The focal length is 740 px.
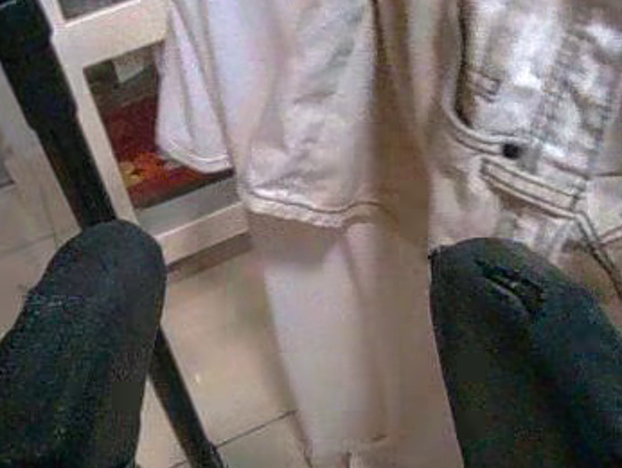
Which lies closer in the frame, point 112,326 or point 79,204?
point 112,326

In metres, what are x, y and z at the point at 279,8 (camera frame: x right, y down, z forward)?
(-0.020, -0.143, 0.459)

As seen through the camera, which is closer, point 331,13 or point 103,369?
point 103,369

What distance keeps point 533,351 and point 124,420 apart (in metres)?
0.042

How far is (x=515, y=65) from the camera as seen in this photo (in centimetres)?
30.8

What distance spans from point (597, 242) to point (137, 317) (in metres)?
0.286

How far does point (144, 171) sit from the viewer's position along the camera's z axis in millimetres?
1099

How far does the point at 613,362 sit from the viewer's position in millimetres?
70

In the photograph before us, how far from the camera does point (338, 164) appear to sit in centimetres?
45.3

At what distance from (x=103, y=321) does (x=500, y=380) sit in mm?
42

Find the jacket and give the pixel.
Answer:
[407, 47]

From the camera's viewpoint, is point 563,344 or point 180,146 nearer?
point 563,344

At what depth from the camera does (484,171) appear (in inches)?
13.25

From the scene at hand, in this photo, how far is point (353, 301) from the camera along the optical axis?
60.4 centimetres

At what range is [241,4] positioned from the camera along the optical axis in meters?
0.468

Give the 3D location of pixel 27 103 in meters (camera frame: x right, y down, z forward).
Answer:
(-0.146, -0.067, 0.363)

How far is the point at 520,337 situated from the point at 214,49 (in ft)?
1.438

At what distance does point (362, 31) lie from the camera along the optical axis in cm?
39.9
